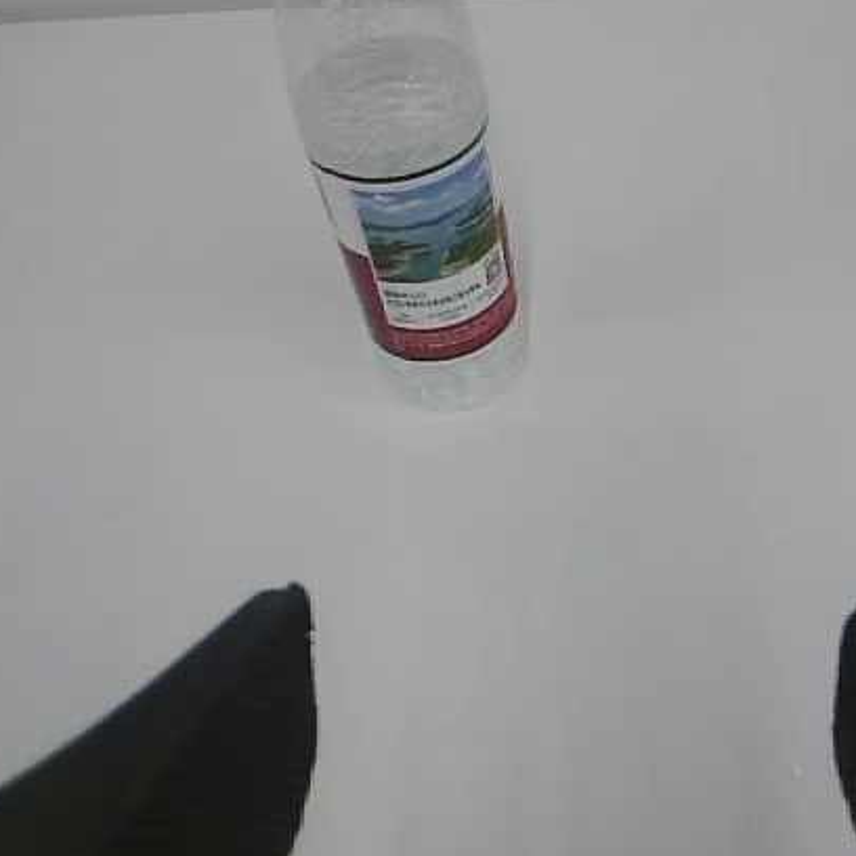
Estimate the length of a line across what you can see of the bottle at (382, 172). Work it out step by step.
Actual size ≈ 5.6 cm
Opposite edges: (320, 186), (486, 151)
Apparent size = sqrt((486 - 320)^2 + (186 - 151)^2) = 170 px
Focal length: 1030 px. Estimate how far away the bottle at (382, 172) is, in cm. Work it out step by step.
Distance = focal length * actual size / apparent size = 1030 * 5.6 / 170 = 33.9 cm
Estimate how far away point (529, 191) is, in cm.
49.7
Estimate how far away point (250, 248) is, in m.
0.482
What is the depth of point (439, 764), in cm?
32.5
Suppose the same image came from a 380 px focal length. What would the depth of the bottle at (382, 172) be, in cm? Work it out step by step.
Distance = focal length * actual size / apparent size = 380 * 5.6 / 170 = 12.5 cm
